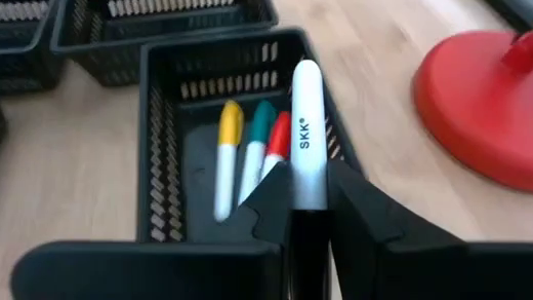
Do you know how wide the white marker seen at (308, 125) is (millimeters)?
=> I'd say 10 mm.
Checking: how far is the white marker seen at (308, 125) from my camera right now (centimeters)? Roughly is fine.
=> I'd estimate 10 cm.
